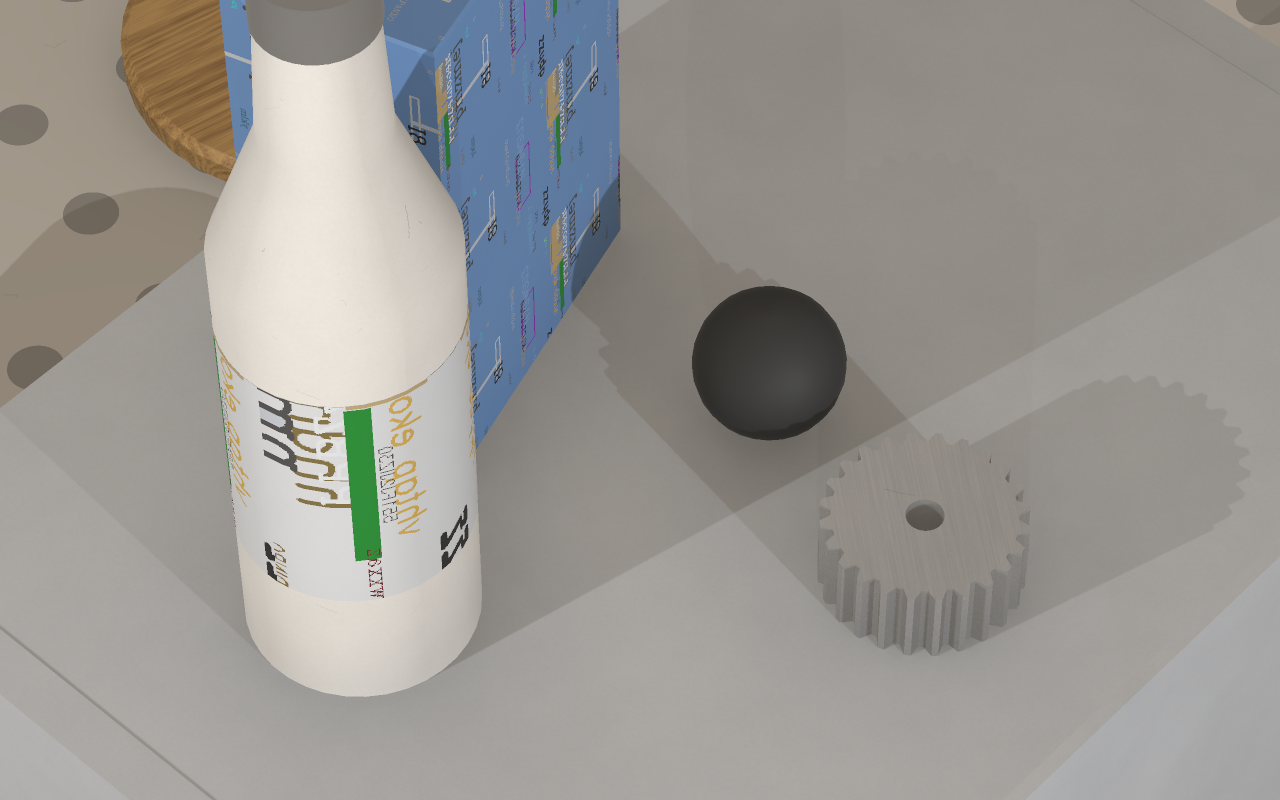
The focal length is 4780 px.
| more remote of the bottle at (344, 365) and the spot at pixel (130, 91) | The spot at pixel (130, 91). |
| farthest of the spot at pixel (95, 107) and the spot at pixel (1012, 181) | The spot at pixel (95, 107). |
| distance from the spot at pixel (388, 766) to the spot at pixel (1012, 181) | 0.8 feet. |
